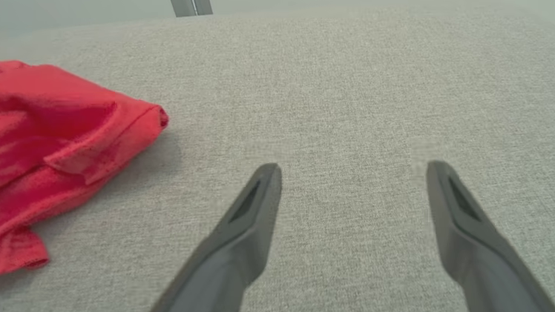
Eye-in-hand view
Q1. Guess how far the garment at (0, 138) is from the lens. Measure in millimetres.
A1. Approx. 192 mm.

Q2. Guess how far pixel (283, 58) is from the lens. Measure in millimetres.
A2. Approx. 318 mm.

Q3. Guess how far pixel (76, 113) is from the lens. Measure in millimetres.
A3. Approx. 196 mm.

